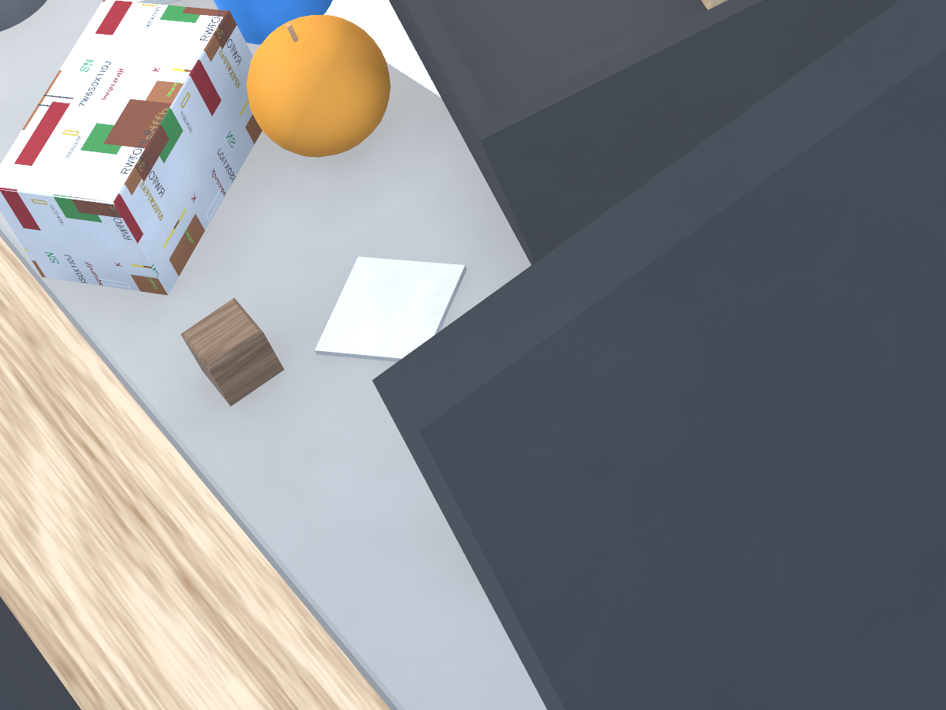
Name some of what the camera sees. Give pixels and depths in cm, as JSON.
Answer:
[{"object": "box", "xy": [132, 147], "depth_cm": 144.8}]

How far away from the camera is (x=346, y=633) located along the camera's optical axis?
131.3cm

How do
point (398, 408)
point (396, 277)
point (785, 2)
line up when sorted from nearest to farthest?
1. point (398, 408)
2. point (785, 2)
3. point (396, 277)

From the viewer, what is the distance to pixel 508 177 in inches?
51.99

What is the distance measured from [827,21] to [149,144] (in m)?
0.328

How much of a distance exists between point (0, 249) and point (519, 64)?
138.2cm

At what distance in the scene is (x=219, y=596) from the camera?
8.086ft

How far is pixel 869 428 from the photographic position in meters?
0.738

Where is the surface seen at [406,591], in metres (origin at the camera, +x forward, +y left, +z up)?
(1.318, 0.028, -0.100)

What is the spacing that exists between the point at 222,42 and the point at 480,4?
0.134 m

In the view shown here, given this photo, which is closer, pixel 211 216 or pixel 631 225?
pixel 631 225

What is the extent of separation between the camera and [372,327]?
141.7 centimetres

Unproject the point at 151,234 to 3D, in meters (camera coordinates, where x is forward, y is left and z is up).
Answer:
(1.457, 0.150, 0.056)

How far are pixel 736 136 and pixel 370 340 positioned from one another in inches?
29.11

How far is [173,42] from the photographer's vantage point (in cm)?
148.6

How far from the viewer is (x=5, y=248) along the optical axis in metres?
2.804

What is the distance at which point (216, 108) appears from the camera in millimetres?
1490

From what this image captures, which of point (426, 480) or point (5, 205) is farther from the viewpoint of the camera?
point (5, 205)
